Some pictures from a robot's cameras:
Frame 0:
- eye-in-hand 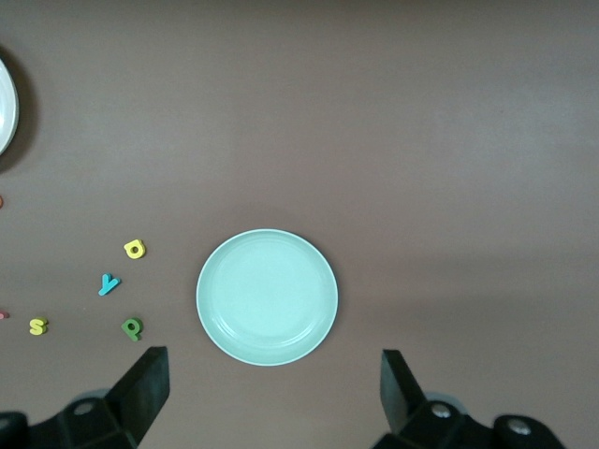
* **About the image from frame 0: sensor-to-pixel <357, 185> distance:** 51 cm.
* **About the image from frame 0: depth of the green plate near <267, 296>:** 53 cm.
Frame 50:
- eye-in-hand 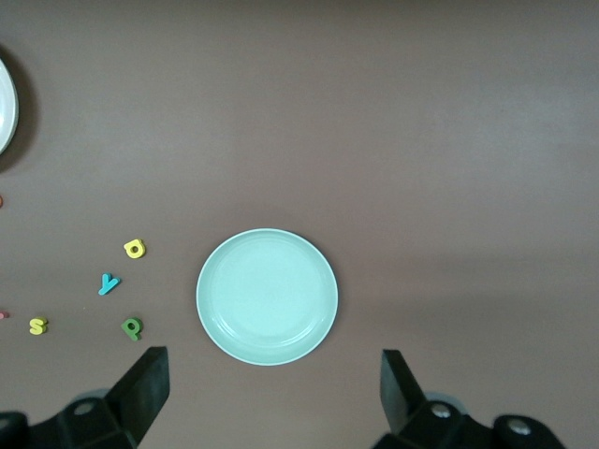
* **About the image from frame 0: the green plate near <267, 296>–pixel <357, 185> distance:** 21 cm.
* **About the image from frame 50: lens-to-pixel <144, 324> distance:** 54 cm.
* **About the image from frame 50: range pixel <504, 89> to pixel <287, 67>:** 30 cm.
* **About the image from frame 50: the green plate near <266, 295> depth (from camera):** 53 cm.
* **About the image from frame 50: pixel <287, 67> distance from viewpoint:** 50 cm.
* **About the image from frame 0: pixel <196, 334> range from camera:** 54 cm.
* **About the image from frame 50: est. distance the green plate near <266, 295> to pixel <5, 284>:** 39 cm.
